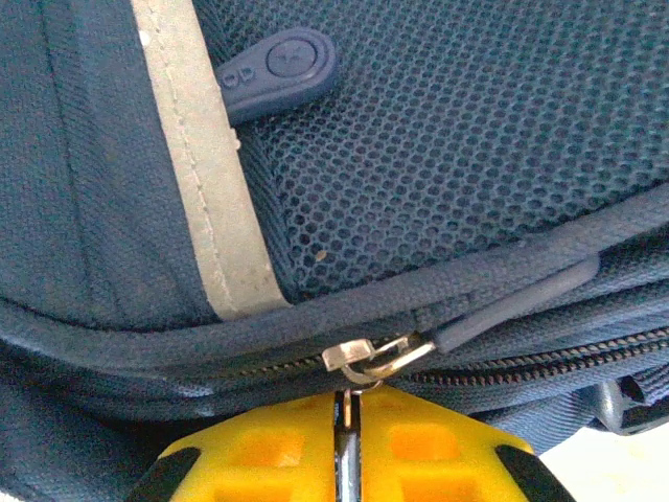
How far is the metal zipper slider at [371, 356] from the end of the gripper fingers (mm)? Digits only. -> 30
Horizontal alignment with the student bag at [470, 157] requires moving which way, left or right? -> right
